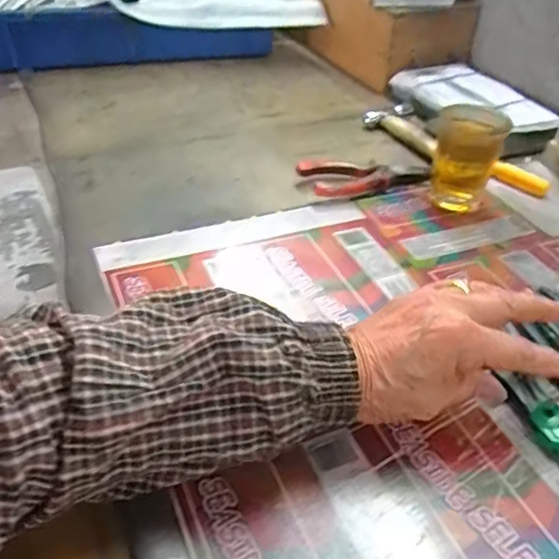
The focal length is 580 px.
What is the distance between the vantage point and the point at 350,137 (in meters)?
0.66

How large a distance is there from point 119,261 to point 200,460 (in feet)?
0.70

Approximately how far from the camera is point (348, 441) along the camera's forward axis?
0.33 meters

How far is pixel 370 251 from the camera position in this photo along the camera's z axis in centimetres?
47.4

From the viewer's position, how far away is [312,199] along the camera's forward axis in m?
0.53

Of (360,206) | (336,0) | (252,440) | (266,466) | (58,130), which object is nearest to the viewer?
(252,440)

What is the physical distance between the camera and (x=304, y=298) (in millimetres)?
426

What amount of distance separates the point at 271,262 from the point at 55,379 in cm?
22.9

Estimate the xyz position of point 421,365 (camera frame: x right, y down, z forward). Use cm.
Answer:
(7.3, 4.4, 29.8)

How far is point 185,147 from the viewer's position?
0.63 m

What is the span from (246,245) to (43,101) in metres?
0.36

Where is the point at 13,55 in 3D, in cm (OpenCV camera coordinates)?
(-34.2, -28.8, 74.8)

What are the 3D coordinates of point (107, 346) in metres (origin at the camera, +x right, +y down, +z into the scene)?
(-0.076, 0.030, 0.257)

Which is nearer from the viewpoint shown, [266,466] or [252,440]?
[252,440]

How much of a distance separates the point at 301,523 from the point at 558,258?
33.0cm

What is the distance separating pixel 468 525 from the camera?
294 mm

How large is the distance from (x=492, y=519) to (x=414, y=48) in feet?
1.95

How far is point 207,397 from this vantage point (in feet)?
0.89

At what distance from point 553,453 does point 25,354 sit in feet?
0.93

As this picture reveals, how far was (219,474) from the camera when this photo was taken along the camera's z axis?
0.30 meters

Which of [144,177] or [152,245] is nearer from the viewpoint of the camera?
[152,245]

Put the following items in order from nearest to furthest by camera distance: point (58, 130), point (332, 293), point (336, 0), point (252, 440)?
point (252, 440), point (332, 293), point (58, 130), point (336, 0)

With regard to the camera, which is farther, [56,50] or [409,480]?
[56,50]
